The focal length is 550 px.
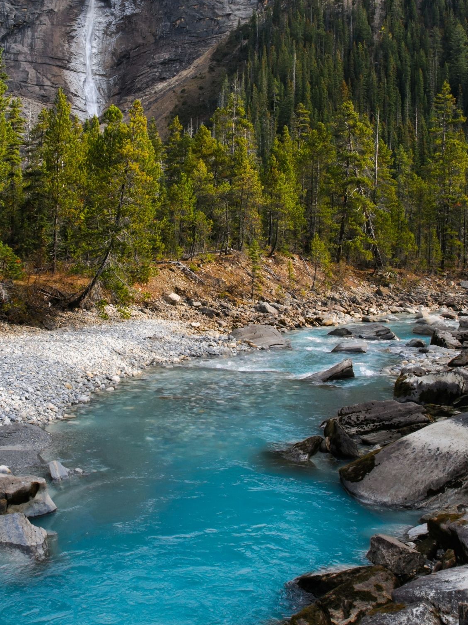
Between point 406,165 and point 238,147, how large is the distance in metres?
29.9

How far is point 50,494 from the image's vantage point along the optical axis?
33.5ft

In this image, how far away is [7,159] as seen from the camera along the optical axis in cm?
3297

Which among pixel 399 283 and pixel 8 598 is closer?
pixel 8 598

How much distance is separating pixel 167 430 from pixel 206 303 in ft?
63.8

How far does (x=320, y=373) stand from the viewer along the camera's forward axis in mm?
20247

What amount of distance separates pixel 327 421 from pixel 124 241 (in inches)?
532

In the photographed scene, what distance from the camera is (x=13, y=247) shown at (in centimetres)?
3358

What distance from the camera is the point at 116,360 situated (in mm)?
20562

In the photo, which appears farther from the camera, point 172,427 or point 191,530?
point 172,427

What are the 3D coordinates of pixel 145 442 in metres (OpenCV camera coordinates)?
(-2.13, 3.05, 13.41)

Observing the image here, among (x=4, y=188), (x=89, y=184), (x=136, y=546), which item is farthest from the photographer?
(x=4, y=188)

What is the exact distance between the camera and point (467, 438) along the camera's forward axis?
10805mm

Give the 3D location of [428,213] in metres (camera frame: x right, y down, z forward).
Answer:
(18.36, -9.47, 53.25)

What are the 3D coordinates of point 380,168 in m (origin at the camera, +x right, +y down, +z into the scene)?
(12.78, -12.70, 48.42)

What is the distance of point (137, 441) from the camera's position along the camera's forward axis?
44.2ft

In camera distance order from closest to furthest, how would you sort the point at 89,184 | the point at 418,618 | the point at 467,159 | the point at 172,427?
the point at 418,618
the point at 172,427
the point at 89,184
the point at 467,159

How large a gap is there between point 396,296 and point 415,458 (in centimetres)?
3473

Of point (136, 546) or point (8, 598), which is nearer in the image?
point (8, 598)

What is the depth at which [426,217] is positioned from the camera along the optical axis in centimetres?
5343

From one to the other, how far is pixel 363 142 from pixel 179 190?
17412 millimetres

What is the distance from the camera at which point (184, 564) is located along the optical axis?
8636 mm

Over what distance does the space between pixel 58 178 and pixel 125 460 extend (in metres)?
19.8
